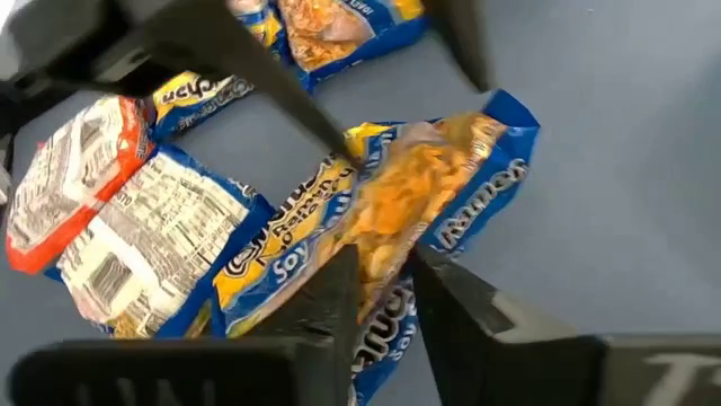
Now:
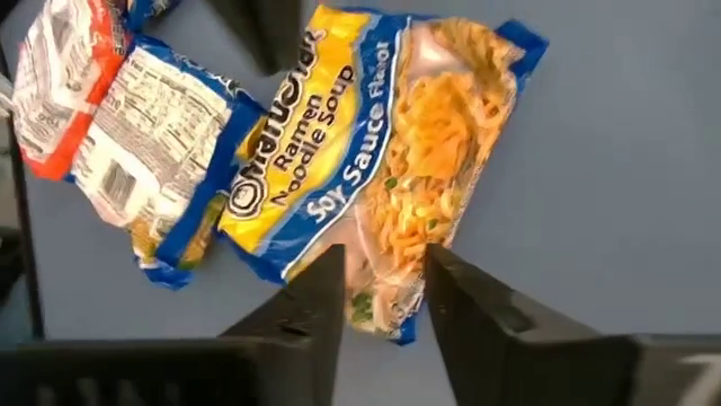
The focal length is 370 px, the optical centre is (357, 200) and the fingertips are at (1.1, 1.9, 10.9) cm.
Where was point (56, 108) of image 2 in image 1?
[62, 200]
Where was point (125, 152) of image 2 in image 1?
[126, 245]
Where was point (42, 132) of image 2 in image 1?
[37, 222]
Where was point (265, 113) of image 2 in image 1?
[276, 211]
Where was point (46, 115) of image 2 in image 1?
[49, 206]
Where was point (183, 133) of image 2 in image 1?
[192, 230]
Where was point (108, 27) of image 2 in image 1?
[136, 136]
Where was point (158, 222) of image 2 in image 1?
[148, 319]
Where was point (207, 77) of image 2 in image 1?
[226, 181]
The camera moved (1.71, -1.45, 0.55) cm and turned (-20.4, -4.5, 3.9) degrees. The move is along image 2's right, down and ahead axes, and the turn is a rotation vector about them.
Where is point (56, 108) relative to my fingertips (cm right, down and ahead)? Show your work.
Same point in image 1: (62, 200)
Lens distortion: small
Corrected for the turn = (62, 200) rotated by (20.4, 4.5, -3.9) degrees = (89, 86)
Shift in x = 89 - 56 = 33 px
Pixels from centre = 89 - 357 = -268 px
Depth = (focal length × move right - pixels from centre × move ahead) / shift = (370 × 1.71 - (-268) × 0.55) / 33 = (632.7 - (-147.4)) / 33 = 780.1 / 33 = 23.6 cm
Right of the camera ≈ -19.5 cm
Down from the camera ≈ -5.9 cm
Offset = (right, down, depth) - fingertips = (-19.5, -5.9, 23.6) - (1.1, 1.9, 10.9) = (-20.6, -7.8, 12.7) cm
If I closed now, would that point be between the fingertips? no
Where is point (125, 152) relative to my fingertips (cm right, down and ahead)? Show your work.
Same point in image 1: (126, 245)
Lens distortion: small
Corrected for the turn = (126, 245) rotated by (20.4, 4.5, -3.9) degrees = (161, 127)
Shift in x = 161 - 125 = 36 px
Pixels from centre = 161 - 357 = -196 px
Depth = (focal length × move right - pixels from centre × move ahead) / shift = (370 × 1.71 - (-196) × 0.55) / 36 = (632.7 - (-107.8)) / 36 = 740.5 / 36 = 20.6 cm
Right of the camera ≈ -13.1 cm
Down from the camera ≈ -2.7 cm
Offset = (right, down, depth) - fingertips = (-13.1, -2.7, 20.6) - (1.1, 1.9, 10.9) = (-14.2, -4.6, 9.7) cm
If I closed now, would that point be between the fingertips? no
